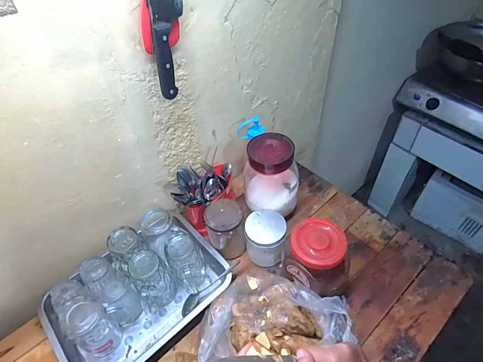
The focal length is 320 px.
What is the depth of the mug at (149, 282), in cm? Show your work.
Edge pixels: (139, 251), (164, 307)
Real size ≈ 12.6 cm
Apparent size = √((164 − 139)² + (307 − 251)²) = 61 px
Depth = focal length × real size / apparent size = 320 × 12.6 / 61 = 66.1 cm
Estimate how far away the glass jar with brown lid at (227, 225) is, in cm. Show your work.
Edge pixels: (218, 199), (234, 259)
Real size ≈ 13.9 cm
Apparent size = √((234 − 218)² + (259 − 199)²) = 62 px
Depth = focal length × real size / apparent size = 320 × 13.9 / 62 = 71.7 cm
